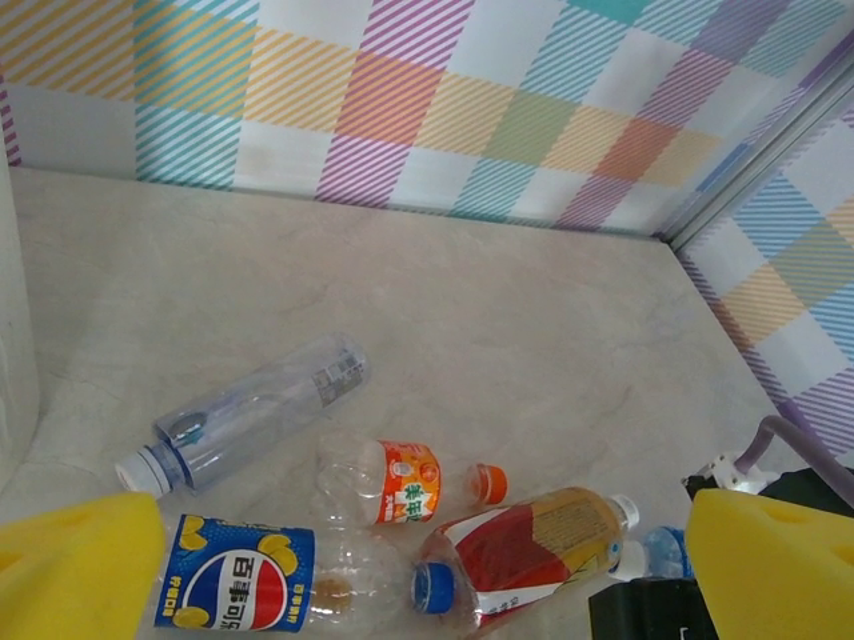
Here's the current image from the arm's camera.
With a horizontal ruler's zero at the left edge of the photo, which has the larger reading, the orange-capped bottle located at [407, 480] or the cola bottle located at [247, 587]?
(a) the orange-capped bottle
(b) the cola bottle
a

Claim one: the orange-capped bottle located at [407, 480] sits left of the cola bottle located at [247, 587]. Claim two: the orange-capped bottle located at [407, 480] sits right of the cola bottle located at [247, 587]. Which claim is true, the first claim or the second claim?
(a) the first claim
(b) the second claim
b

